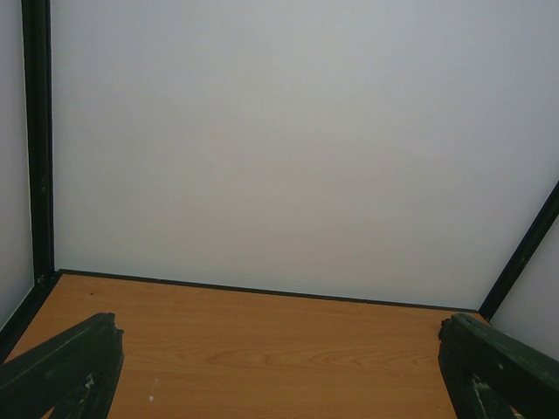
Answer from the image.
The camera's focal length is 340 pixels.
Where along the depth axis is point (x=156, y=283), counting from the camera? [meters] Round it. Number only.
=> 0.77
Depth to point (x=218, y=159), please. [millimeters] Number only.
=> 708
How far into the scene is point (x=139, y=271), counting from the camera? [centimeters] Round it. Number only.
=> 79
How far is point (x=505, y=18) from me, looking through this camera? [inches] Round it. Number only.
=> 26
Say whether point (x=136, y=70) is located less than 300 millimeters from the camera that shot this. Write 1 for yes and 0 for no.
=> 0
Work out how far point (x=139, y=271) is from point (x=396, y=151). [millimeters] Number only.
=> 654
